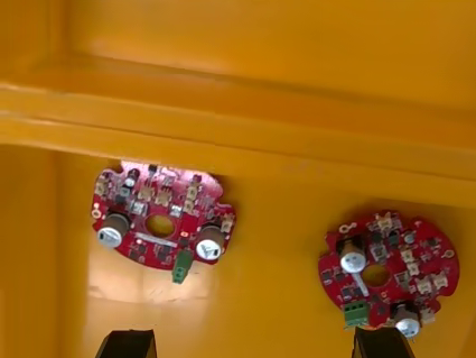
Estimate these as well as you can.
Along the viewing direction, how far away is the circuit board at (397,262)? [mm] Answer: Around 290 millimetres.
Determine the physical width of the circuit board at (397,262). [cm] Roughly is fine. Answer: I'd put it at 9 centimetres.
